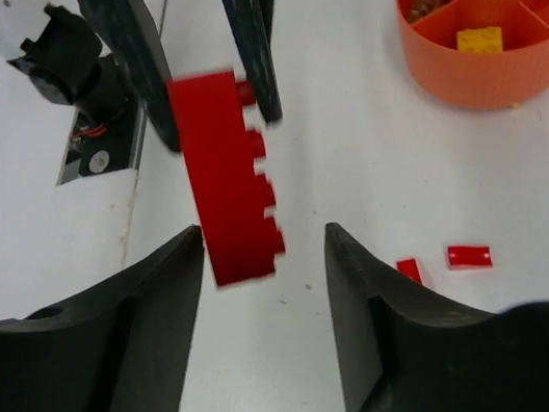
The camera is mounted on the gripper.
Operator: If depth keying removed only the more distant of the yellow brick at (471, 40) and the small red lego at (233, 196), would the small red lego at (233, 196) disappear from the picture?
Robot: no
Operator: To put a marker next to the yellow brick at (471, 40) on the side farthest from the small red lego at (233, 196), should it go on the left or right of the yellow brick at (471, 40) in the photo?
Robot: right
Operator: Suppose someone exchanges the positions of the yellow brick at (471, 40) and the small red lego at (233, 196); where would the small red lego at (233, 196) sit relative to the yellow brick at (471, 40) in the photo, right or left?
Robot: right
